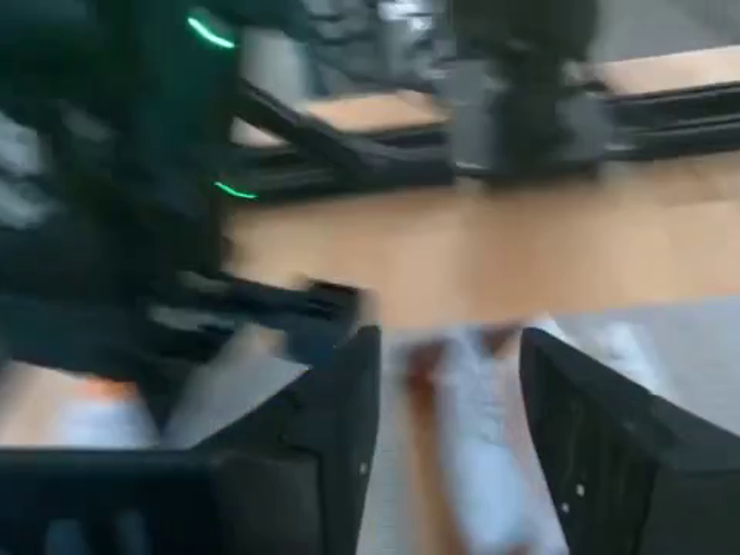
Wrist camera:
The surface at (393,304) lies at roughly 299mm from the camera.
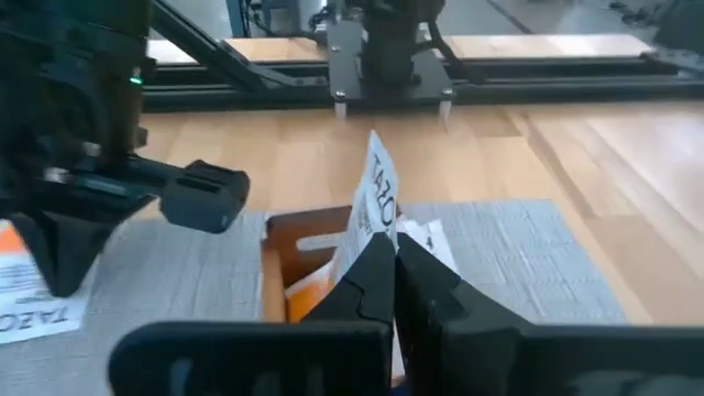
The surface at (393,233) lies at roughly 102mm from the camera.
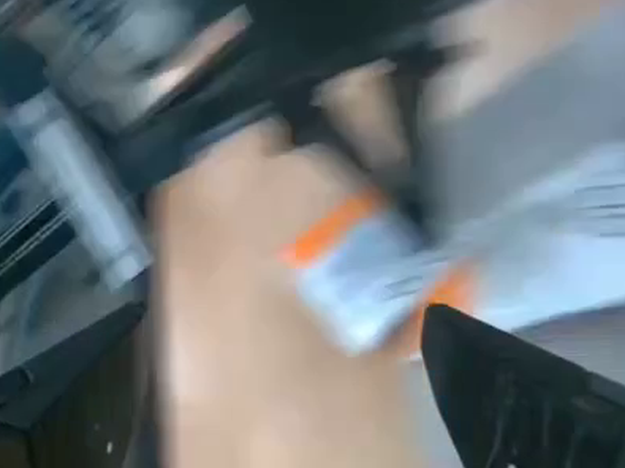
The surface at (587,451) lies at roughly 70mm from the camera.
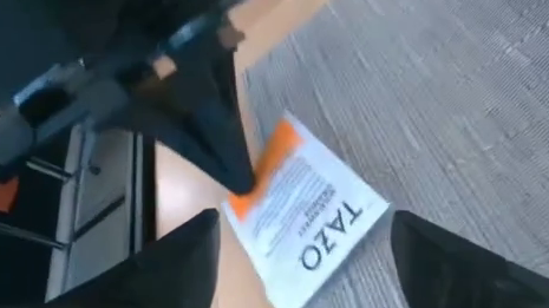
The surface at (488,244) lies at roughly 126mm from the camera.
